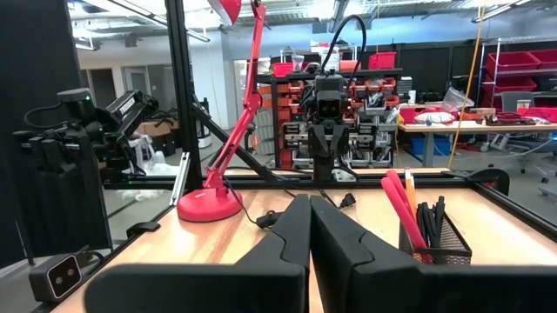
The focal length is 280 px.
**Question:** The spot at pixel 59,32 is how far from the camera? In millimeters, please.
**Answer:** 1499 mm

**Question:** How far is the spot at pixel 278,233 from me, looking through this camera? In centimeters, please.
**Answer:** 7.3 cm

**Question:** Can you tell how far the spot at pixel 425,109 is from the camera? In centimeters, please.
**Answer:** 256.1 cm

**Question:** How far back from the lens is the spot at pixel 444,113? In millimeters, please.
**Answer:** 2293 mm

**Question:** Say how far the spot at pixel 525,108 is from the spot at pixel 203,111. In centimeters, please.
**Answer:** 283.0 cm

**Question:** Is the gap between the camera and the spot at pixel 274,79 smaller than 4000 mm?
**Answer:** yes

